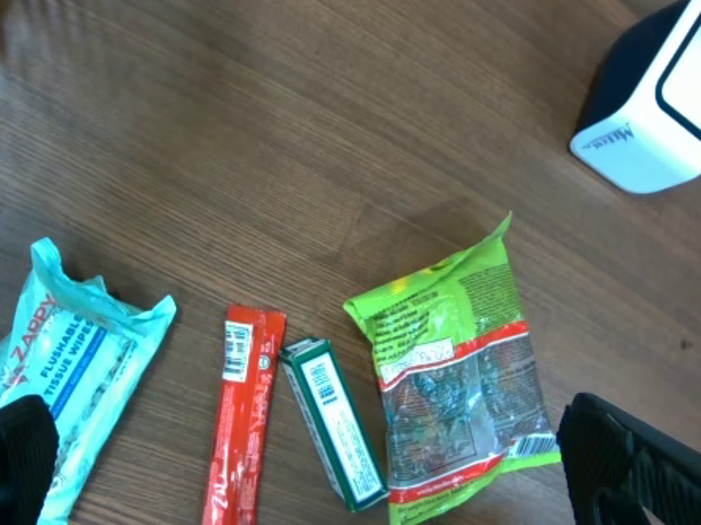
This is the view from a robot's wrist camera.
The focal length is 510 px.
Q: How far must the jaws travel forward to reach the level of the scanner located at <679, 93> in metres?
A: 0.290
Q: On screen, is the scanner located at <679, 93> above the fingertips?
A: yes
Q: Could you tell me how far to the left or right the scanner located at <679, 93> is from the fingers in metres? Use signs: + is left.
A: -0.256
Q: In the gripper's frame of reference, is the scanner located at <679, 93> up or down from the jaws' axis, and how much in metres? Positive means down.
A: -0.012
